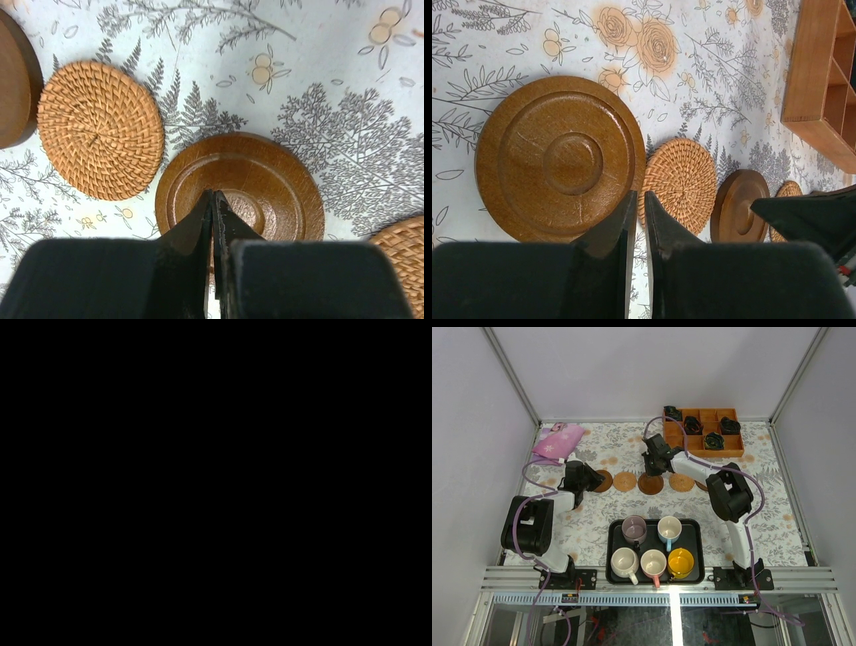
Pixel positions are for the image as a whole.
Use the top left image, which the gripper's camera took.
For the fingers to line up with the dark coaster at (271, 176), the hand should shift 3.4 centimeters right.
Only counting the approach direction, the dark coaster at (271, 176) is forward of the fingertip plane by 1.0 centimeters.
